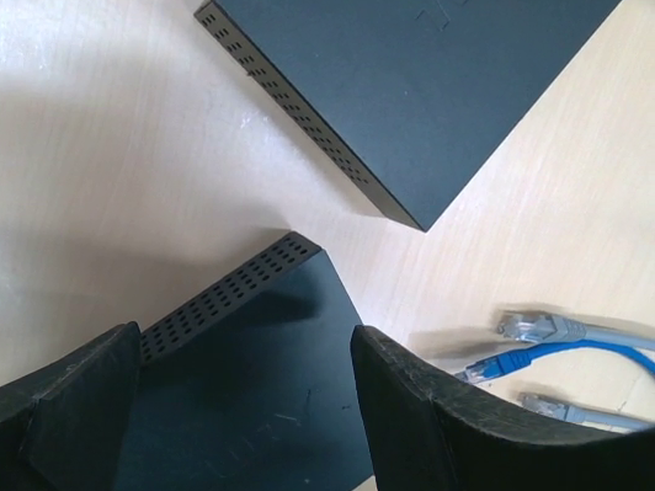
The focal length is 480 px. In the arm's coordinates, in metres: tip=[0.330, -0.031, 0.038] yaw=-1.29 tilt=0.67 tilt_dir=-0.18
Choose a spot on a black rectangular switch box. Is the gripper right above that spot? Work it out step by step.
Black rectangular switch box: at (408, 76)
Spot straight below the gripper: (245, 332)
Offset right in the picture ≈ 0.051 m
Offset up in the picture ≈ 0.076 m
Picture right, in the arm's axes = (cos(yaw), sin(yaw)) = (cos(-1.29), sin(-1.29)) = (0.277, -0.961)
Picture up, in the arm's axes = (-sin(yaw), cos(yaw)) = (0.961, 0.277)
Move = offset right × picture right + offset up × picture up = 0.051 × (0.277, -0.961) + 0.076 × (0.961, 0.277) = (0.087, -0.028) m
Target = tip + move = (0.330, -0.031) + (0.087, -0.028) = (0.417, -0.059) m
Length of the move = √(0.087² + (-0.028)²) = 0.091 m
Lined up (within 0.02 m)? 0.091 ≥ 0.02, so no
